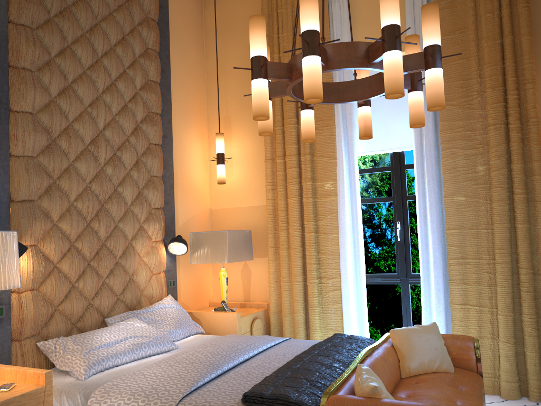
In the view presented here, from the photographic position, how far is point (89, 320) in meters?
3.44

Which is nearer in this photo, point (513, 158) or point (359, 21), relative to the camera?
point (513, 158)

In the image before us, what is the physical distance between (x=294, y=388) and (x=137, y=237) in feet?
7.17

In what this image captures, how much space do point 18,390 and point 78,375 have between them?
51 centimetres

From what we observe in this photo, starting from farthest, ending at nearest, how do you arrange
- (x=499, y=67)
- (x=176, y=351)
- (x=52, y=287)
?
(x=499, y=67)
(x=176, y=351)
(x=52, y=287)

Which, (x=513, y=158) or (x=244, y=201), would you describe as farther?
(x=244, y=201)

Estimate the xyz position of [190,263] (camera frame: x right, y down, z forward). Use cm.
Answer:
(-75, 48, 441)

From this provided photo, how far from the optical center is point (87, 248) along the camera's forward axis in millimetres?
3467

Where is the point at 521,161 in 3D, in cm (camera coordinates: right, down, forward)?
(197, -40, 367)

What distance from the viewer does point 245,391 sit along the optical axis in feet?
7.98

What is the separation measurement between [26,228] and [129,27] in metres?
2.01

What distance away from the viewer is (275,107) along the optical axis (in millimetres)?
4625

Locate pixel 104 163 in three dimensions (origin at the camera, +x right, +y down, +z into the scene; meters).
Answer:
(-1.31, -0.39, 3.69)

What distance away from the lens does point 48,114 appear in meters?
3.23

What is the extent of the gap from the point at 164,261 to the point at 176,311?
0.50 metres

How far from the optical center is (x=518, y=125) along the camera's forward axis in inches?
145

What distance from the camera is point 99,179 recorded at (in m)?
3.62

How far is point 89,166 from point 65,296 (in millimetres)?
962

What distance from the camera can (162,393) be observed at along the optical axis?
97.0 inches

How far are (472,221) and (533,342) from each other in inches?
40.3

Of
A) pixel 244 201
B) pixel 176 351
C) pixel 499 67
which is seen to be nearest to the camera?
pixel 176 351

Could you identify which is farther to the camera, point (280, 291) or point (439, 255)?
point (280, 291)

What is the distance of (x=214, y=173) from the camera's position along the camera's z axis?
16.9ft
